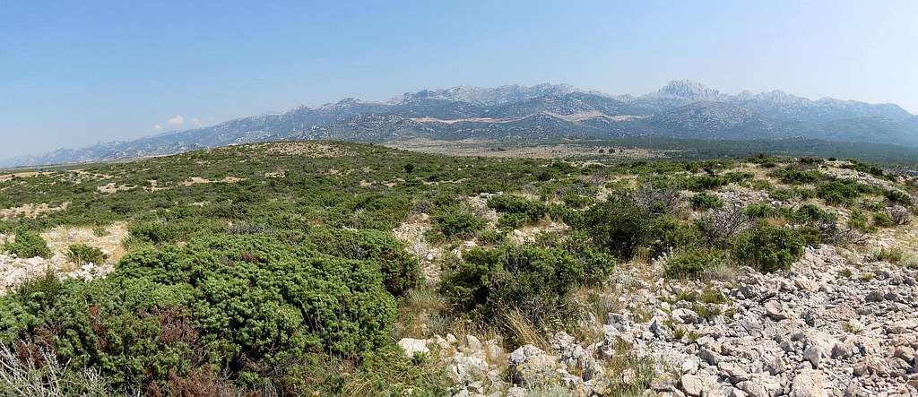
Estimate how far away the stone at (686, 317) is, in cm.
491.8
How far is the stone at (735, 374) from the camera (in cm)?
360.9
